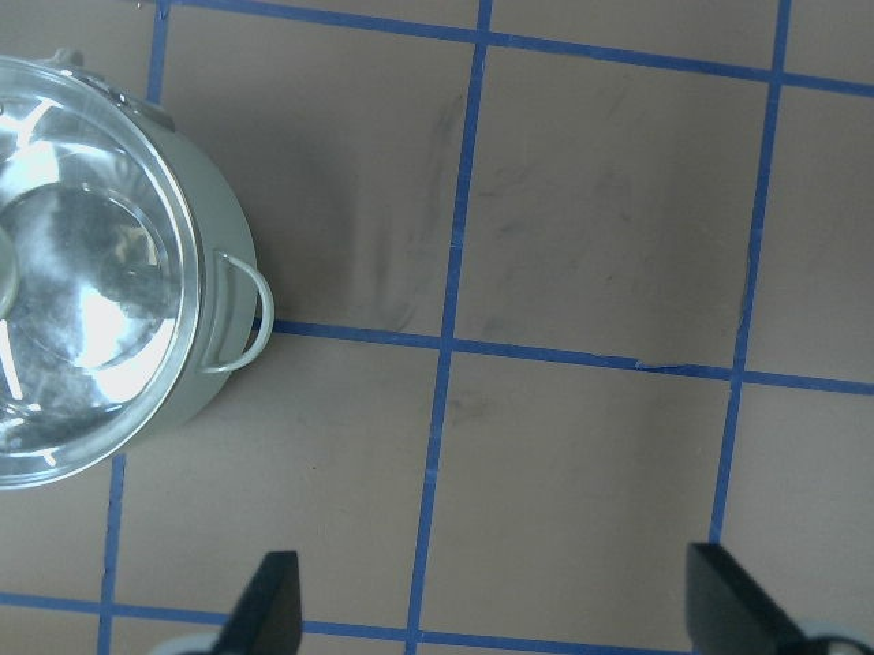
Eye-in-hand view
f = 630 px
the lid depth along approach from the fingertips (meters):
0.266
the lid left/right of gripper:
left
